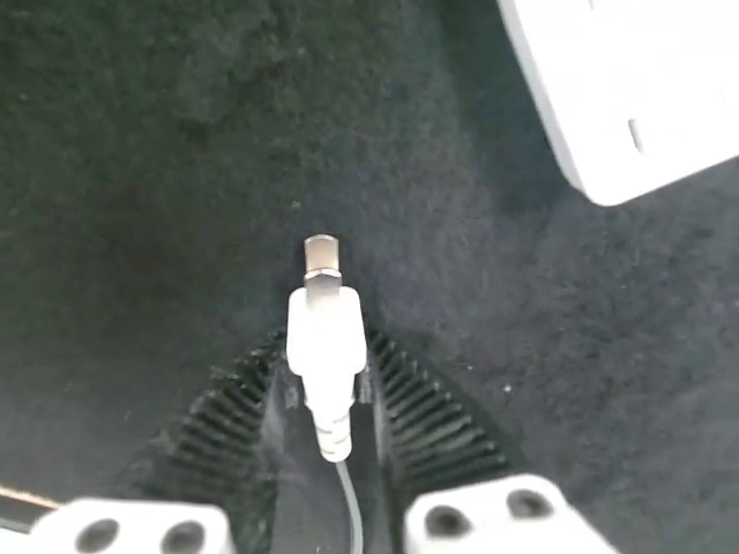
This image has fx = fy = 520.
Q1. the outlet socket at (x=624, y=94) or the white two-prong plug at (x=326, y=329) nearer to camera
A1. outlet socket

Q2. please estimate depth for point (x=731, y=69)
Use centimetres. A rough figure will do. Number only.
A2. 7

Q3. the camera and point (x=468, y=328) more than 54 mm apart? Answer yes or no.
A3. yes

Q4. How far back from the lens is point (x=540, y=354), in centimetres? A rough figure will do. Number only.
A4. 12

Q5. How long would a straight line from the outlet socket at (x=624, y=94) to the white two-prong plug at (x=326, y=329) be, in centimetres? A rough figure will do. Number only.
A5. 7

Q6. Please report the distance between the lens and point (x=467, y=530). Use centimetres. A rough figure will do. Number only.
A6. 7

